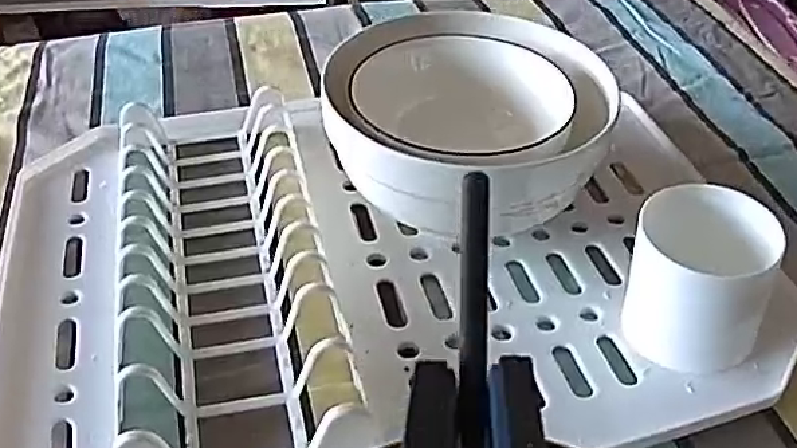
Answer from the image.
Measured from the camera, the white cup near (676,274) is 13.2 in away.
The width of the white cup near (676,274) is 2.5 in.
The white cup near (676,274) and the white drying rack near (207,322) sit about 8.5 in from each other.
The actual length of the white cup near (676,274) is close to 3.5 in.
The camera sees the white drying rack near (207,322) at a depth of 14.6 in.
